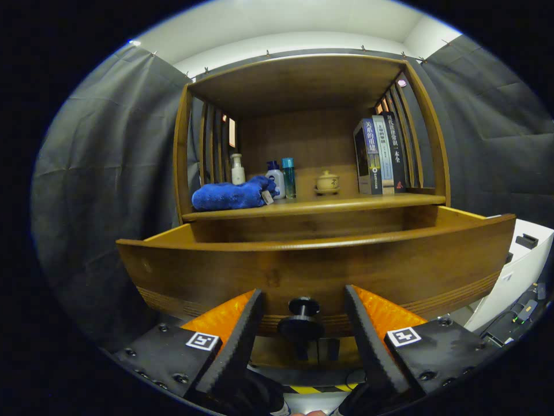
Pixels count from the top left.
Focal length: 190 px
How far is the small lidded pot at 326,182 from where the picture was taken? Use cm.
~57.5 cm.

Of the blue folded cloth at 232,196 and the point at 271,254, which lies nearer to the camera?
The point at 271,254.

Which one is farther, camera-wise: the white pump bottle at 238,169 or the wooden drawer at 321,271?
The white pump bottle.

